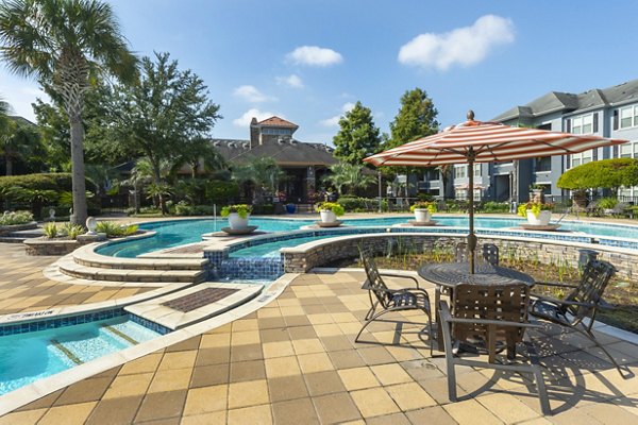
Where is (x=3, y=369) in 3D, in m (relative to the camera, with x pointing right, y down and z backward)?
(-3.53, 1.75, -3.54)

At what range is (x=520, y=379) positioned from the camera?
278 centimetres

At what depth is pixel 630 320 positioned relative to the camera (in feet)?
14.1

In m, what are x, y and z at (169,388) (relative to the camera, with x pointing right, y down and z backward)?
(-1.27, 1.49, -2.69)

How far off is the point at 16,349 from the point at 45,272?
4.11 meters

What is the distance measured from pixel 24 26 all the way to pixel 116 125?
1224 centimetres

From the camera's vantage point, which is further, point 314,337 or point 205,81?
point 205,81

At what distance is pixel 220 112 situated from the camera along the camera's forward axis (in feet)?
81.5

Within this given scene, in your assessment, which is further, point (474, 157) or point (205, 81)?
point (205, 81)

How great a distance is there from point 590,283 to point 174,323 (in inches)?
189

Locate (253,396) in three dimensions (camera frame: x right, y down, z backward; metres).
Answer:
(-0.53, 1.50, -2.57)

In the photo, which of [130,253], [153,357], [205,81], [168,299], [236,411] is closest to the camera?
[236,411]

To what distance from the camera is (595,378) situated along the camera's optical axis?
9.11ft

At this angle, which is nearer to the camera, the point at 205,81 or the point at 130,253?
the point at 130,253

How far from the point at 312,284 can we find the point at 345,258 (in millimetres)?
3022

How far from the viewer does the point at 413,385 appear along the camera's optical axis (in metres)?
2.72

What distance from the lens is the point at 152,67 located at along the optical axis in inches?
874

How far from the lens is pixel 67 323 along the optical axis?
450 cm

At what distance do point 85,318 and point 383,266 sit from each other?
5939mm

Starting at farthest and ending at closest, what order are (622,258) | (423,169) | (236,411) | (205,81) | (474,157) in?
(423,169) > (205,81) > (622,258) > (474,157) > (236,411)

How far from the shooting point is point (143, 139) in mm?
22312

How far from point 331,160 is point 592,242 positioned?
25024mm

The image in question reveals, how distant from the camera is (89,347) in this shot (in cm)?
403
